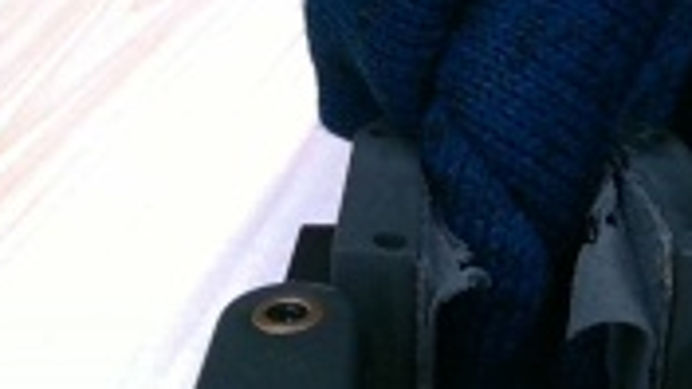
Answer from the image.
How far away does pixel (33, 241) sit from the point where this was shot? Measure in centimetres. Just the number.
25.8
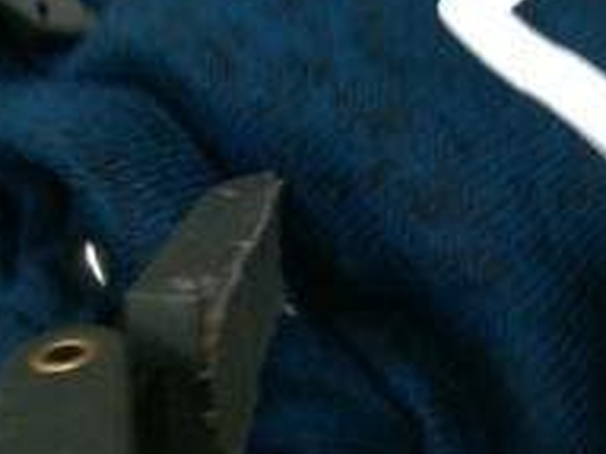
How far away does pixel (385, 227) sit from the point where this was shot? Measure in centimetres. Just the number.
11.0
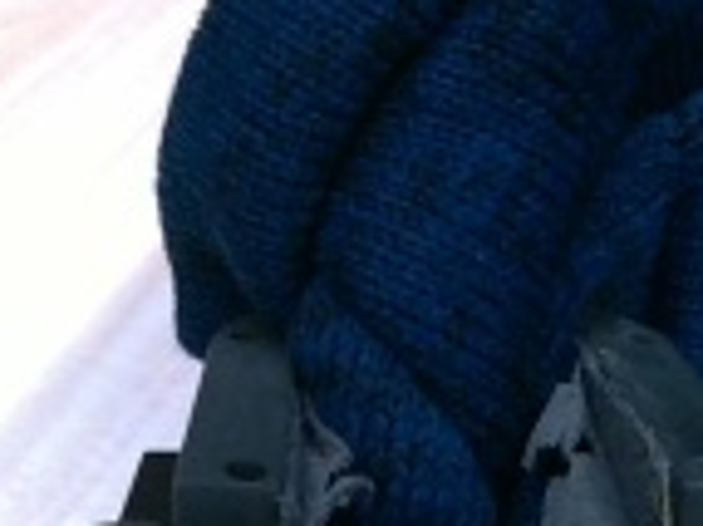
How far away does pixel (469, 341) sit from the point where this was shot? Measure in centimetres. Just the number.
8.9
